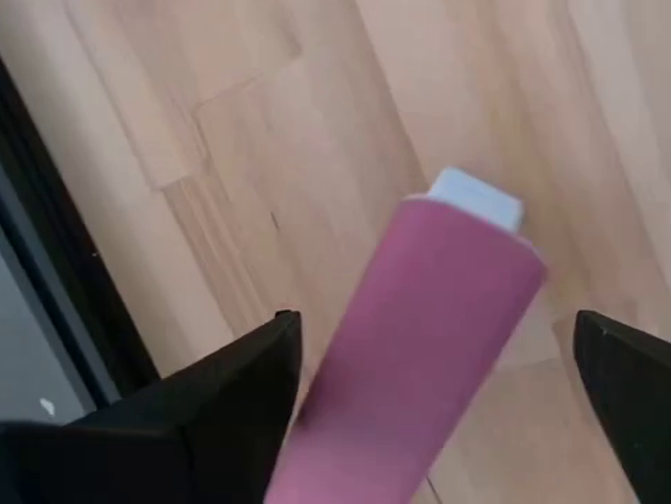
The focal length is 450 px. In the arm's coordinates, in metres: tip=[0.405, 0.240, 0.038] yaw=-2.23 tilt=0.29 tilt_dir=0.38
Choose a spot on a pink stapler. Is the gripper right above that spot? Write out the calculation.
Pink stapler: at (413, 350)
Where the gripper would land: (444, 335)
Gap right in the image ≈ 0.000 m
Gap up in the image ≈ 0.010 m (measured parallel to the ground, though from here the point appears below the landing spot)
Image right, in the arm's axes = (cos(yaw), sin(yaw)) = (cos(-2.23), sin(-2.23)) = (-0.612, -0.790)
Image up, in the arm's axes = (-sin(yaw), cos(yaw)) = (0.790, -0.612)
Move = gap right * image right + gap up * image up = 0.000 * (-0.612, -0.790) + 0.010 * (0.790, -0.612) = (0.008, -0.006) m
Goal = tip + move = (0.405, 0.240) + (0.008, -0.006) = (0.413, 0.234) m
Length of the move = sqrt(0.008^2 + (-0.006)^2) = 0.010 m
Lined up (within 0.02 m)? 0.010 < 0.02, so yes
